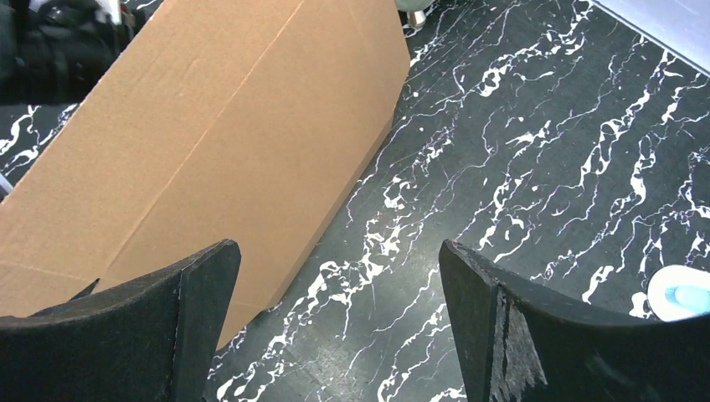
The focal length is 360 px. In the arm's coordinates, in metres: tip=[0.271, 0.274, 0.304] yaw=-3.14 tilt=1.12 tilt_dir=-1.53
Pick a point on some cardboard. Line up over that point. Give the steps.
Cardboard: pixel (215, 146)
Spot straight below the gripper: (368, 277)
Error right in the picture ≈ -0.091 m
Error up in the picture ≈ 0.077 m
Picture right, in the arm's axes = (cos(yaw), sin(yaw)) = (cos(-3.14), sin(-3.14)) = (-1.000, -0.002)
Picture up, in the arm's axes = (-sin(yaw), cos(yaw)) = (0.002, -1.000)
Move = error right * picture right + error up * picture up = -0.091 * (-1.000, -0.002) + 0.077 * (0.002, -1.000) = (0.091, -0.077) m
Target = tip + move = (0.271, 0.274) + (0.091, -0.077) = (0.362, 0.197) m
Length of the move = sqrt(0.091^2 + (-0.077)^2) = 0.119 m
Lined up before moving (within 0.02 m)? 0.119 >= 0.02, so no
